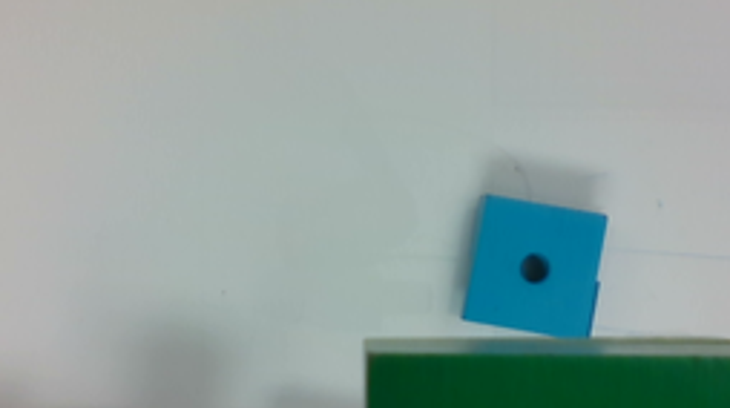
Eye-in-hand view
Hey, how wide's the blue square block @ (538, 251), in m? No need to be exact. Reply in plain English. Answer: The real width of the blue square block @ (538, 251) is roughly 0.07 meters.
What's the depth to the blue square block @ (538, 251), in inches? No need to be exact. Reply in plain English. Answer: The z-distance from the camera to the blue square block @ (538, 251) is 19 inches.
